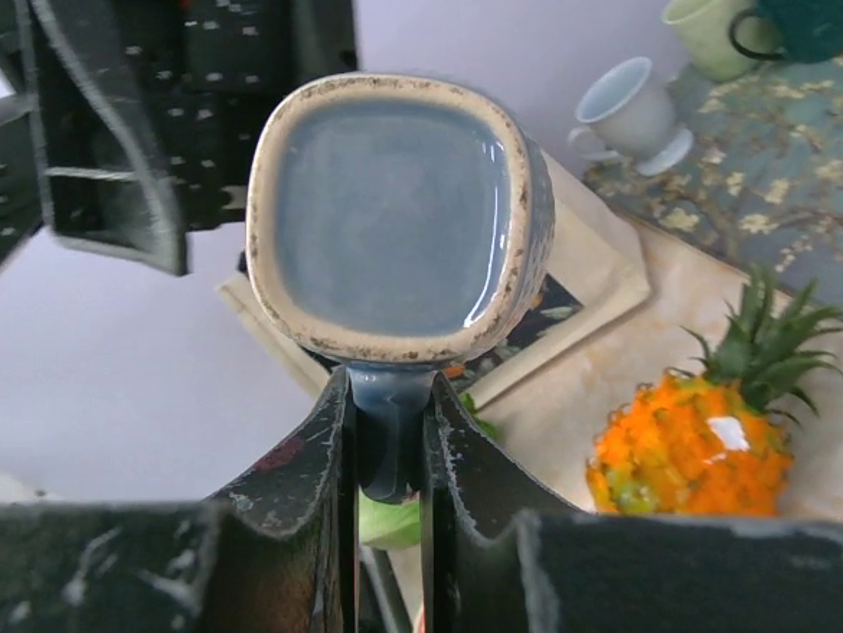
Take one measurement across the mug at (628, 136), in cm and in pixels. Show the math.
True span ≈ 11.4 cm
Opposite edges: (596, 80), (650, 174)
Apparent span = sqrt((650 - 596)^2 + (174 - 80)^2) = 108 px
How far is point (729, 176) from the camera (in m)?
0.56
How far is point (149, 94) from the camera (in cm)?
22.0
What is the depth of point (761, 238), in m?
0.49
